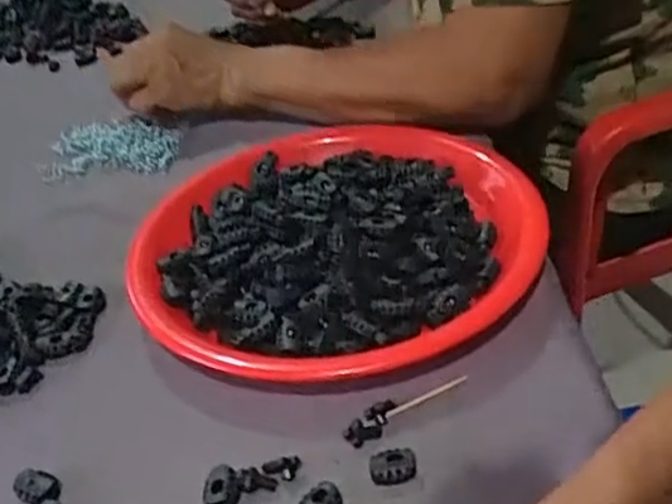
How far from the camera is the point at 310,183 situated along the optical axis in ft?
1.75

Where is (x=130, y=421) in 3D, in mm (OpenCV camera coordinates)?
(-110, 91, 430)

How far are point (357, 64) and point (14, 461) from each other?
0.37m

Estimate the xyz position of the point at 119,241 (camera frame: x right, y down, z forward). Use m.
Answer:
(-0.147, -0.007, 0.548)

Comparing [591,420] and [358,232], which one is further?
[358,232]

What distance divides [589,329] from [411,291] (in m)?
0.68

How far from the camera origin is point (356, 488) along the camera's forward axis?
378mm

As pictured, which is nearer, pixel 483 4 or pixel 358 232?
pixel 358 232

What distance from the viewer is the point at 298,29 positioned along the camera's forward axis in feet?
2.66

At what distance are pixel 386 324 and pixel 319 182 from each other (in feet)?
0.43

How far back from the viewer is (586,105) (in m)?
0.68

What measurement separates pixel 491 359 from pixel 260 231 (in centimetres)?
16.4

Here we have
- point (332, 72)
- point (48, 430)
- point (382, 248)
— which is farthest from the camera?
point (332, 72)

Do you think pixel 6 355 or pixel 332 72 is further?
pixel 332 72

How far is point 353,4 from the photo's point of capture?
2.877ft

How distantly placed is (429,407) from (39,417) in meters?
0.21

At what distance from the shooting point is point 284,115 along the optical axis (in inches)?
26.20

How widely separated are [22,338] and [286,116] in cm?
29.1

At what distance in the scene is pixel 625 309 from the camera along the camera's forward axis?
1069 millimetres

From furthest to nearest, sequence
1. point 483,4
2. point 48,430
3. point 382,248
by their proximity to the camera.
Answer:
point 483,4
point 382,248
point 48,430

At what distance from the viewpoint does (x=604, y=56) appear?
25.17 inches

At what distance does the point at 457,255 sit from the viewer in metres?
0.48

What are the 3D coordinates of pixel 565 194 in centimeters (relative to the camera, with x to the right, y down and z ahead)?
(20.0, -5.0, 70.0)
